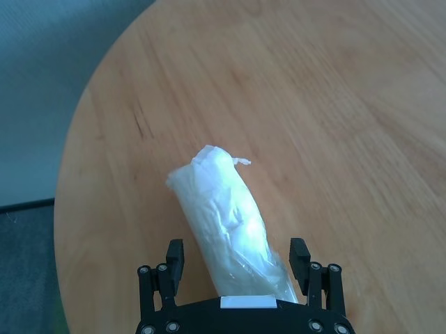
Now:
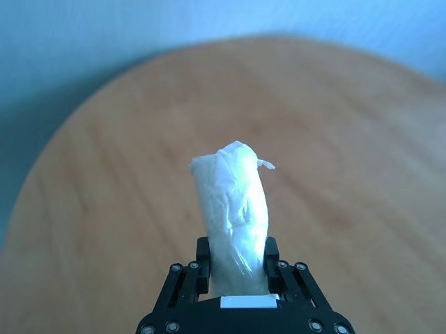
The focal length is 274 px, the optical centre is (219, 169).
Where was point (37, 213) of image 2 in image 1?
[91, 136]
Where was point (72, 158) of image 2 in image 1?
[126, 79]
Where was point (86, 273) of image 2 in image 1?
[141, 203]
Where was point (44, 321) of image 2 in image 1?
[102, 247]
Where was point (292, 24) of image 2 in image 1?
out of view
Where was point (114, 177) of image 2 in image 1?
[171, 102]
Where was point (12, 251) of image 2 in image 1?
[68, 173]
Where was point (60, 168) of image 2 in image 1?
[113, 89]
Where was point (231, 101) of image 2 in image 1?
[314, 16]
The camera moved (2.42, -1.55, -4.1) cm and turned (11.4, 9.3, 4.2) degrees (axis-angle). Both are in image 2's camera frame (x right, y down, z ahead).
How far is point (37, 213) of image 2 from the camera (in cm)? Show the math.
In image 1: (91, 136)
Lens distortion: small
Corrected for the turn = (91, 136) rotated by (-11.4, -9.3, -4.2) degrees = (32, 202)
Parallax in y = 202 - 213 = -11 px
Pixels from centre = 202 - 169 = 33 px
Depth = (focal length × move down - pixels from centre × move ahead) / parallax = (274 × (-1.55) - 33 × (-4.1)) / (-11) = (-424.7 - (-135.3)) / (-11) = -289.4 / (-11) = 26.3 cm
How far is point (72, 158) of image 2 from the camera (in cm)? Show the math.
In image 1: (126, 79)
Lens distortion: small
Corrected for the turn = (126, 79) rotated by (-11.4, -9.3, -4.2) degrees = (74, 141)
Parallax in y = 141 - 158 = -17 px
Pixels from centre = 141 - 169 = -28 px
Depth = (focal length × move down - pixels from centre × move ahead) / parallax = (274 × (-1.55) - (-28) × (-4.1)) / (-17) = (-424.7 - 114.8) / (-17) = -539.5 / (-17) = 31.7 cm
